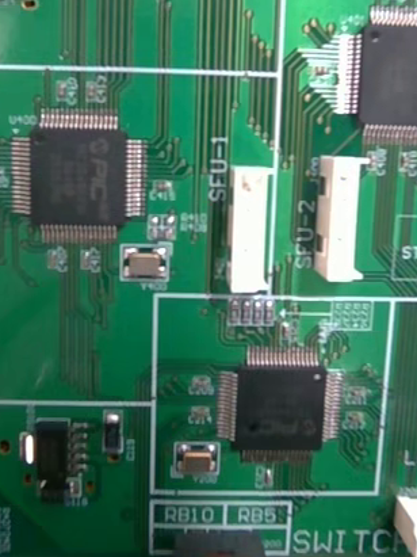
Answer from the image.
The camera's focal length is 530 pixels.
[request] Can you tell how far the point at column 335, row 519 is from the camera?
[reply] I'd estimate 66 mm.
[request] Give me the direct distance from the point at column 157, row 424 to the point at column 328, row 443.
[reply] approx 20 mm
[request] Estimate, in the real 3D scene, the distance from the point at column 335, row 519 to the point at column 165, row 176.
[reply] ~45 mm
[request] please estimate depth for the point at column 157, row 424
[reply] The camera is 62 mm from the point at column 157, row 424.
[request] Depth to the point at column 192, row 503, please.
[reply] It's about 64 mm away.
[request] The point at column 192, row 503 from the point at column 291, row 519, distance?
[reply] About 12 mm.
